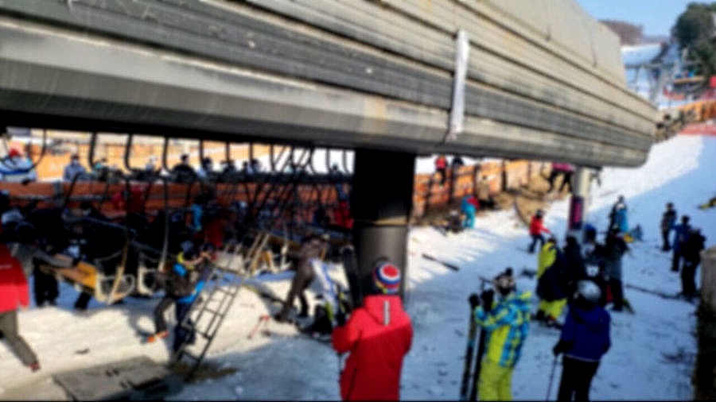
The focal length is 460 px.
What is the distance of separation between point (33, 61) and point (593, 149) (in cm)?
493

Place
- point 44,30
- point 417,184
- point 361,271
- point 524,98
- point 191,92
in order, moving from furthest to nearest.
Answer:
point 417,184 → point 361,271 → point 524,98 → point 191,92 → point 44,30

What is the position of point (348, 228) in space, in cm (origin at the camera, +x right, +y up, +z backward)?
(-20, -60, -1005)

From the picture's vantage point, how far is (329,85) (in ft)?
7.00

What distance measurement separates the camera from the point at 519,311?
4.48 m

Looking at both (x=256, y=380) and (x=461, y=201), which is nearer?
(x=256, y=380)

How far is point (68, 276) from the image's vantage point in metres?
6.82

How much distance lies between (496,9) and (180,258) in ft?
16.8

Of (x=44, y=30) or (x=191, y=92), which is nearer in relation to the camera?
(x=44, y=30)

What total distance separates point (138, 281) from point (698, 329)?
21.0ft

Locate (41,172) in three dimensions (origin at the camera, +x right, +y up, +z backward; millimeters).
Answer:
(-12147, 1115, -17766)

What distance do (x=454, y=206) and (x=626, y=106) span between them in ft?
39.5

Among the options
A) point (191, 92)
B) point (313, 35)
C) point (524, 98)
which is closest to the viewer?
point (191, 92)

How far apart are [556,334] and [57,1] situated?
774 cm

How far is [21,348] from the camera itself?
17.4 ft

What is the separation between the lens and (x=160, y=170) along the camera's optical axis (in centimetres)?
456

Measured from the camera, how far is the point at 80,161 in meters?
18.5

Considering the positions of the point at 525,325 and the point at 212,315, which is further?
the point at 212,315

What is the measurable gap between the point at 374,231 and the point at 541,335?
179 inches

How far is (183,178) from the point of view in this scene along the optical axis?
6.42 m

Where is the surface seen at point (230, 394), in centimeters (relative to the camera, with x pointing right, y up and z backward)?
(-147, -224, -534)

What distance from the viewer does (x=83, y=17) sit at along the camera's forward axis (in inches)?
53.6

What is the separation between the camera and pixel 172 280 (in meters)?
6.50
